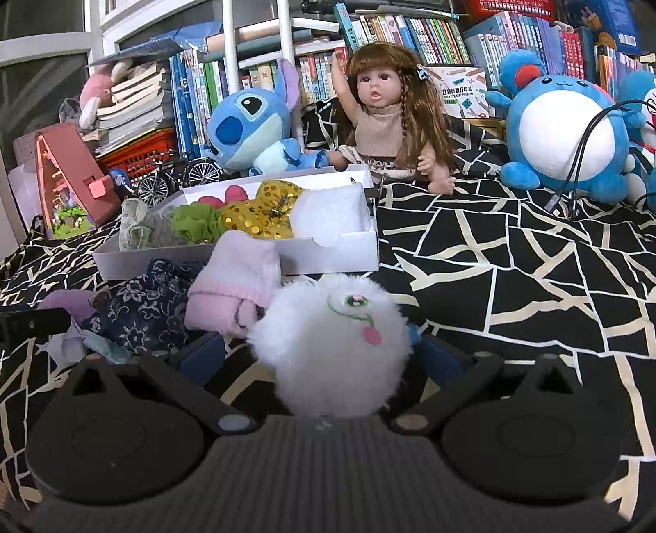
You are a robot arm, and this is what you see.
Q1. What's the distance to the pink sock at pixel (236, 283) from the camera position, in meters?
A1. roughly 0.174 meters

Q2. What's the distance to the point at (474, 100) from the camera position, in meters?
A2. roughly 0.442 meters

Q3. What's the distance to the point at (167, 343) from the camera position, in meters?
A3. roughly 0.173 meters

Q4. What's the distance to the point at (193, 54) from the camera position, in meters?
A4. roughly 0.450 meters

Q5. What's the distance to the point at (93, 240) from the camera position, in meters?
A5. roughly 0.414 meters

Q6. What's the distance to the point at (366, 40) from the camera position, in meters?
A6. roughly 0.466 meters

